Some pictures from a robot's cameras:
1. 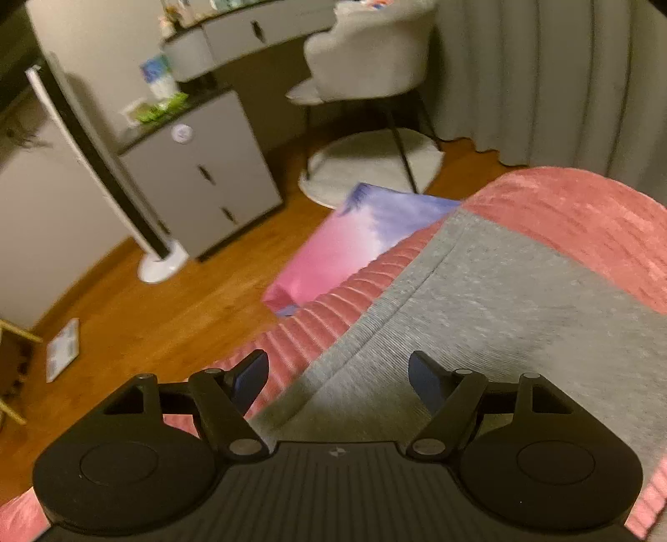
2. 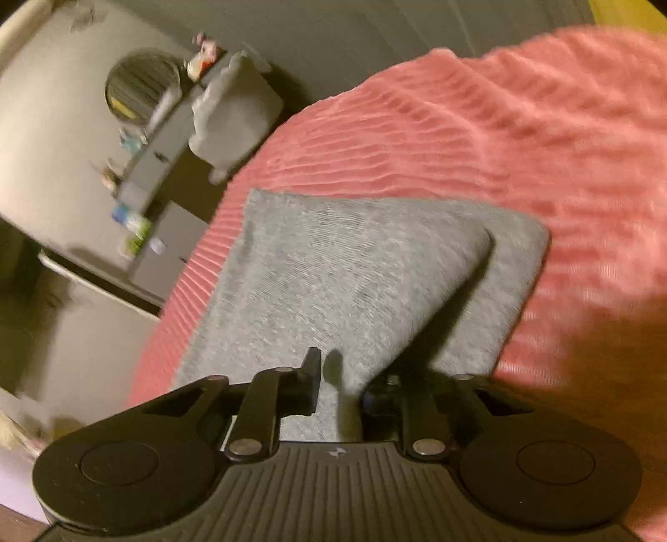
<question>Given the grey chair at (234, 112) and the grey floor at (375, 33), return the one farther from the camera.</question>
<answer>Measured from the camera, the farther of the grey chair at (234, 112) and the grey floor at (375, 33) is the grey chair.</answer>
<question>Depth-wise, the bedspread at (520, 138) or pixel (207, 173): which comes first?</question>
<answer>Between pixel (207, 173) and the bedspread at (520, 138), the nearer to the camera turns out to be the bedspread at (520, 138).</answer>
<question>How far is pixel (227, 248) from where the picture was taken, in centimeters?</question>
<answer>Seen from the camera, pixel (227, 248) lies at a depth of 39.2 centimeters.</answer>
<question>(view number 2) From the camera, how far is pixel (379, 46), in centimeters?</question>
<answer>The distance from the camera to pixel (379, 46) comes out to 83.5 centimeters.</answer>
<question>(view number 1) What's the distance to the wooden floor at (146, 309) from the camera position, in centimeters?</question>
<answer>In camera coordinates, the wooden floor at (146, 309) has a depth of 105.3 centimeters.</answer>
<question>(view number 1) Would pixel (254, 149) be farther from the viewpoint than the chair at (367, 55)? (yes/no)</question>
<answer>yes</answer>
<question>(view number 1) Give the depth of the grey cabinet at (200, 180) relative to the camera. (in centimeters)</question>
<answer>The distance between the lens and the grey cabinet at (200, 180) is 89.7 centimeters.</answer>
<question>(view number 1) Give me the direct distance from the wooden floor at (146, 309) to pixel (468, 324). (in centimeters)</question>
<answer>Taking depth into account, the wooden floor at (146, 309) and pixel (468, 324) are 121.1 centimeters apart.</answer>
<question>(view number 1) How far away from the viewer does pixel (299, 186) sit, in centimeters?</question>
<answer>From the look of it, pixel (299, 186) is 123.8 centimeters from the camera.</answer>
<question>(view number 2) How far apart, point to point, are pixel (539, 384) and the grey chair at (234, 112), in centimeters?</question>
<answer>The Euclidean distance from pixel (539, 384) to the grey chair at (234, 112) measures 126.6 centimeters.</answer>
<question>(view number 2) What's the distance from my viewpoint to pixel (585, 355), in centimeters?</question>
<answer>The camera sees pixel (585, 355) at a depth of 9.1 centimeters.</answer>
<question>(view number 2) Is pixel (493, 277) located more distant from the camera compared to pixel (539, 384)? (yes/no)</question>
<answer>yes</answer>
